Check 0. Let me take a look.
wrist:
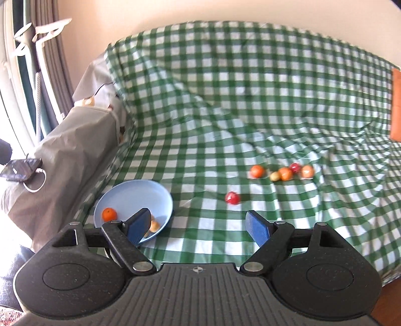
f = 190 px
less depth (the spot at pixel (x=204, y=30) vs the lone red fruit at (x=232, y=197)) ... the lone red fruit at (x=232, y=197)
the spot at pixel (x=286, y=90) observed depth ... 0.634 m
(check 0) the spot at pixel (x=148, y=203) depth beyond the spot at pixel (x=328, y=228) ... 0.359 m
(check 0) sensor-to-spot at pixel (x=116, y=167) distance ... 0.548 m
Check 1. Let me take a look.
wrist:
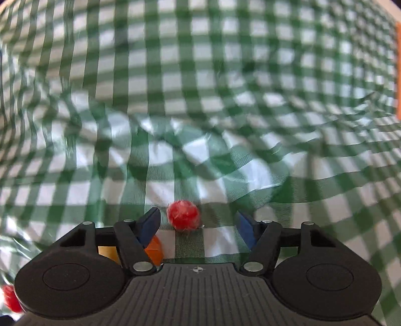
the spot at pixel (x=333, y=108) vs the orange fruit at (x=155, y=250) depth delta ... 0.197 m
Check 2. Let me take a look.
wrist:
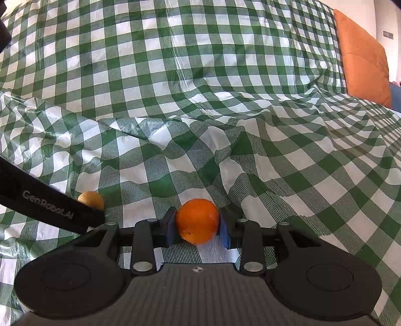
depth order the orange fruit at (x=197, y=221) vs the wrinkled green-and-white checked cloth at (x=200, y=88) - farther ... the wrinkled green-and-white checked cloth
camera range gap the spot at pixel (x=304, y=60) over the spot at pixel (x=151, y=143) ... 0.186 m
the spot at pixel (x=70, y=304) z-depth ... 0.032 m
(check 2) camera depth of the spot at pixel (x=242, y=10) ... 0.343 m
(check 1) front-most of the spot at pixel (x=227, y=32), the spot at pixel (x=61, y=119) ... the spot at pixel (x=61, y=119)
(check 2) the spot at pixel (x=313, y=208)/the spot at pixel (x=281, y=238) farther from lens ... the spot at pixel (x=313, y=208)
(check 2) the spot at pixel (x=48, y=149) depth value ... 0.223 m
